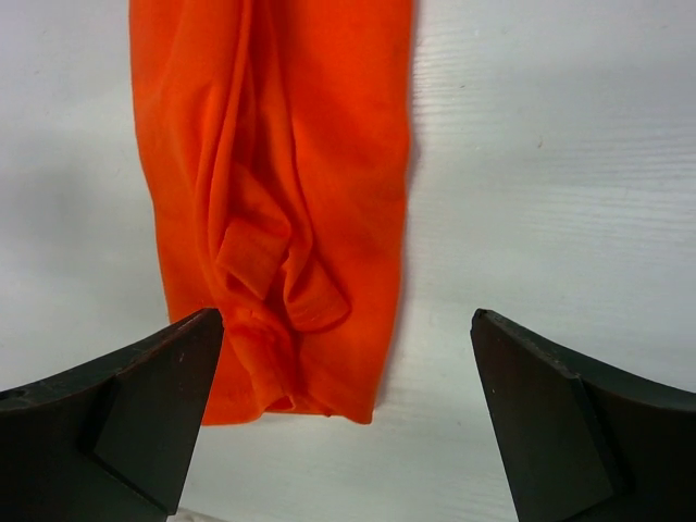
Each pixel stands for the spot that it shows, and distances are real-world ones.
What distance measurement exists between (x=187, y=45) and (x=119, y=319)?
170mm

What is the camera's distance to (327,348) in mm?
213

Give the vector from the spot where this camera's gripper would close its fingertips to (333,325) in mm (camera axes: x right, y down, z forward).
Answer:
(-5, 12, 64)

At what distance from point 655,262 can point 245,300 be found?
17.6 centimetres

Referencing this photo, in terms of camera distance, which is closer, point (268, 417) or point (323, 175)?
point (323, 175)

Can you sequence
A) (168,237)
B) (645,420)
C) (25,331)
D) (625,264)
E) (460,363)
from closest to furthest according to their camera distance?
(645,420)
(625,264)
(460,363)
(168,237)
(25,331)

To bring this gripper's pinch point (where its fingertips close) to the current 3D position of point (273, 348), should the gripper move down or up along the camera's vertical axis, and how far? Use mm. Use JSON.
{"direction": "down", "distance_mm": 23}

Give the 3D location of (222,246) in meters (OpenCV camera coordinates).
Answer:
(-0.052, -0.006, 0.185)

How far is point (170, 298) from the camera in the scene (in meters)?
0.232

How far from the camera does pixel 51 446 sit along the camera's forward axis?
66 mm

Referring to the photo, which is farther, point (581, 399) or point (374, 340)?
point (374, 340)

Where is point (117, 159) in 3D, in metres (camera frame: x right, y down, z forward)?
(-0.135, -0.060, 0.255)

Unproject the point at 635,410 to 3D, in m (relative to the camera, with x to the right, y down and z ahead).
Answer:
(0.043, 0.022, 0.063)

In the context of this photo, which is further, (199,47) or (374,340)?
(374,340)

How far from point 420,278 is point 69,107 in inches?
9.41

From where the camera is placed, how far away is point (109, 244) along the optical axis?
0.262 metres

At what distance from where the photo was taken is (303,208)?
7.88 inches

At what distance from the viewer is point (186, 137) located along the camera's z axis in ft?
0.610

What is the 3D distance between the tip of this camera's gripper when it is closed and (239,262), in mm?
60

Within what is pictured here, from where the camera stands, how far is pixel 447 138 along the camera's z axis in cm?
19.5

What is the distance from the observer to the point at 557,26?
0.178m

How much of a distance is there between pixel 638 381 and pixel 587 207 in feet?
0.386

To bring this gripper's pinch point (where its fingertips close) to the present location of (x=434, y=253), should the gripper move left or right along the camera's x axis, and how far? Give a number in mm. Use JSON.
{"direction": "right", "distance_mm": 42}

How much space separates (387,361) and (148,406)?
134mm

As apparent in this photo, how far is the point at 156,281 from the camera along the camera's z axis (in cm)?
25.3

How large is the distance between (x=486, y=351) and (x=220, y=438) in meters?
0.181

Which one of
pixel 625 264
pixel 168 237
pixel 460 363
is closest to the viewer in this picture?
pixel 625 264
